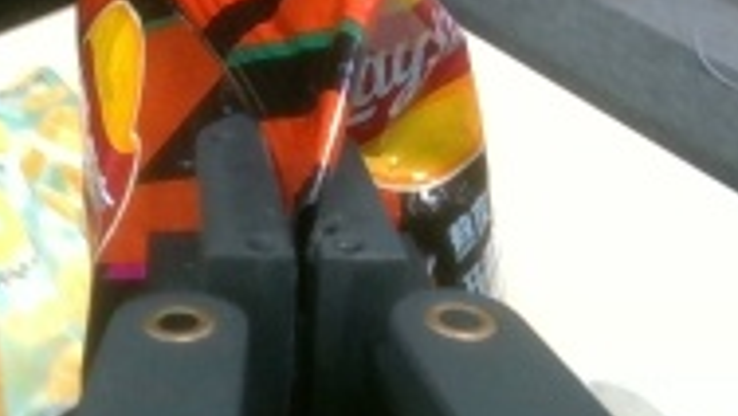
**Tell me how far it is between pixel 657,355 and pixel 551,111. Measure in inches.**
Close to 7.3 inches.

**Tell me how far it is between pixel 708,323 and pixel 52,343. Measure in inches.**
Close to 13.2 inches.

**Tell me how far it is between pixel 41,174 and pixel 60,123. Measure in inches.**
Close to 1.5 inches.

**depth from camera for pixel 708,323
Measure in inches.**
Close to 19.4 inches.

**How far is pixel 60,123 from where the picture was taken in inches?**
Roughly 20.4 inches from the viewpoint.

